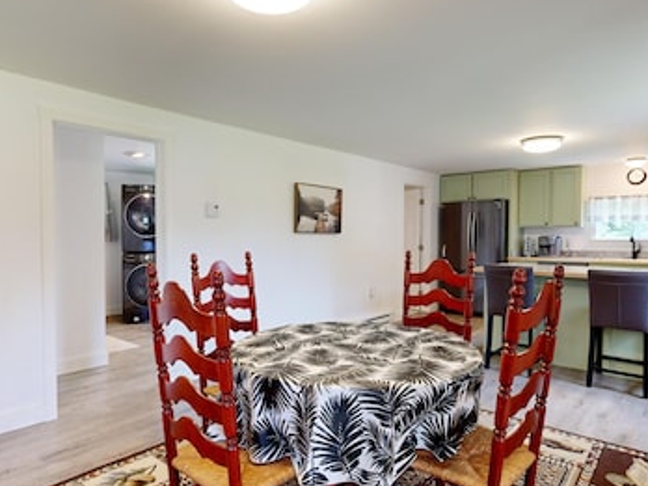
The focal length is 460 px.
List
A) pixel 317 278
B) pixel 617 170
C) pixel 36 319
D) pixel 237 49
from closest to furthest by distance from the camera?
pixel 237 49
pixel 36 319
pixel 317 278
pixel 617 170

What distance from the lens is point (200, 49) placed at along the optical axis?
244 cm

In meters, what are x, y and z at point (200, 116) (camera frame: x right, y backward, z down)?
(-1.02, -3.80, -1.04)

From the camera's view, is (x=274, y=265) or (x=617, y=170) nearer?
(x=274, y=265)

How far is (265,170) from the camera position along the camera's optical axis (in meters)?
4.53

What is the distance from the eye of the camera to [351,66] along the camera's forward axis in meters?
2.71

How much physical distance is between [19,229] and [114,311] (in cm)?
434

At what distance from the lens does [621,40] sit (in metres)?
2.35

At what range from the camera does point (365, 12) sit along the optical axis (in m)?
2.05

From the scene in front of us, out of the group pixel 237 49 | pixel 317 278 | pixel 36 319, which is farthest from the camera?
pixel 317 278

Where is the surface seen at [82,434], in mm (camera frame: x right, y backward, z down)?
(-1472, -2776, 1170)

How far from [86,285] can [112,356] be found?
31.0 inches

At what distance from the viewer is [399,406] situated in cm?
149

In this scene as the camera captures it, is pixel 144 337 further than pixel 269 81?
Yes

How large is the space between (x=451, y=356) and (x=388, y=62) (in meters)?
1.68

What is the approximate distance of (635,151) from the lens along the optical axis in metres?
5.40

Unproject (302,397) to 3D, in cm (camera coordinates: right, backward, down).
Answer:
(-7, -151, 51)

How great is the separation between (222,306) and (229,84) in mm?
2145

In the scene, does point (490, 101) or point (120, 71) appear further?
point (490, 101)

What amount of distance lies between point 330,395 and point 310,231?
3.62 metres

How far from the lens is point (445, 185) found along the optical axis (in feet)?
23.9

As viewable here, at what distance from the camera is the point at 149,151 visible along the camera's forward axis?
5594 millimetres

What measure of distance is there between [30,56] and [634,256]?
269 inches
